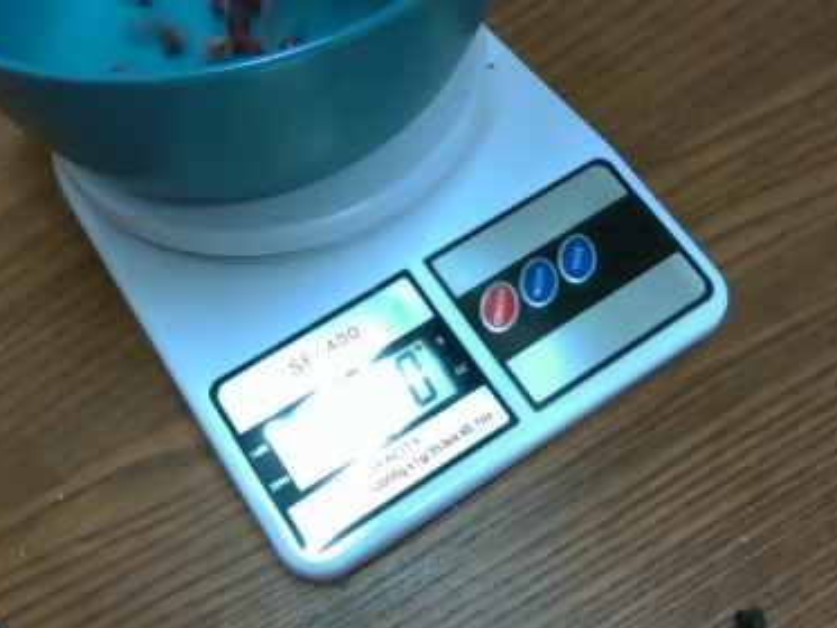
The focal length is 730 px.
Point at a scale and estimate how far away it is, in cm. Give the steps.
Pixel: (405, 312)
Endpoints: (175, 381), (591, 127)
Span in the image = √((591 - 175)² + (381 - 127)²) = 487 px
Real span ≈ 15.0 cm
Depth = focal length · real span / span in the image = 730 · 15.0 / 487 = 22.5 cm
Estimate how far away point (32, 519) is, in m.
0.21
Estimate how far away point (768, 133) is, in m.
0.25
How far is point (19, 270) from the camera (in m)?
0.25
